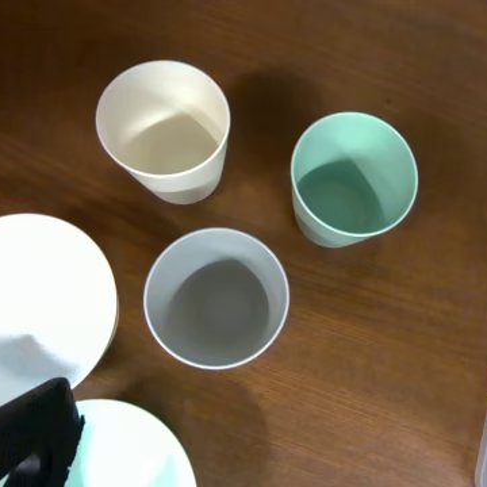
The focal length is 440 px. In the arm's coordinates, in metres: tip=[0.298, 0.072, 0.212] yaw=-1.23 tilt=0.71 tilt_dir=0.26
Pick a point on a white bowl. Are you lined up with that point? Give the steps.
White bowl: at (12, 319)
Going straight down, the gripper lands at: (268, 369)
Offset right in the picture ≈ -0.180 m
Offset up in the picture ≈ 0.032 m
Picture right, in the arm's axes = (cos(yaw), sin(yaw)) = (cos(-1.23), sin(-1.23)) = (0.334, -0.942)
Picture up, in the arm's axes = (-sin(yaw), cos(yaw)) = (0.942, 0.334)
Move = offset right × picture right + offset up × picture up = -0.180 × (0.334, -0.942) + 0.032 × (0.942, 0.334) = (-0.030, 0.180) m
Goal = tip + move = (0.298, 0.072) + (-0.030, 0.180) = (0.268, 0.252) m
Length of the move = √((-0.030)² + 0.180²) = 0.182 m
Lined up (within 0.02 m)? 0.182 ≥ 0.02, so no
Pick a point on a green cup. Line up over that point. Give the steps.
Green cup: at (352, 161)
Going straight down, the gripper lands at: (268, 369)
Offset right in the picture ≈ 0.058 m
Offset up in the picture ≈ 0.147 m
Picture right, in the arm's axes = (cos(yaw), sin(yaw)) = (cos(-1.23), sin(-1.23)) = (0.334, -0.942)
Picture up, in the arm's axes = (-sin(yaw), cos(yaw)) = (0.942, 0.334)
Move = offset right × picture right + offset up × picture up = 0.058 × (0.334, -0.942) + 0.147 × (0.942, 0.334) = (0.158, -0.006) m
Goal = tip + move = (0.298, 0.072) + (0.158, -0.006) = (0.456, 0.066) m
Length of the move = √(0.158² + (-0.006)²) = 0.158 m
Lined up already (within 0.02 m)? 0.158 ≥ 0.02, so no
